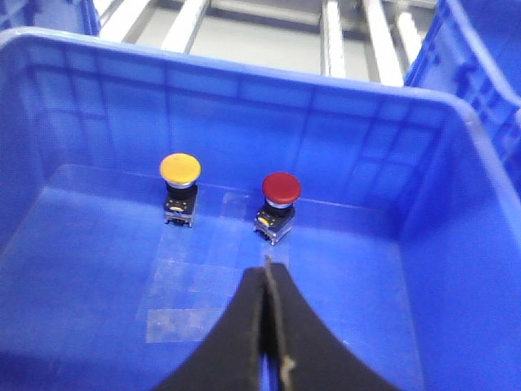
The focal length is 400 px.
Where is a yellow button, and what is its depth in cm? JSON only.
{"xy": [180, 170], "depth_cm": 38.4}
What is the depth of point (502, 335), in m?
0.266
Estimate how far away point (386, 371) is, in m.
0.359
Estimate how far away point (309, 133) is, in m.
0.409
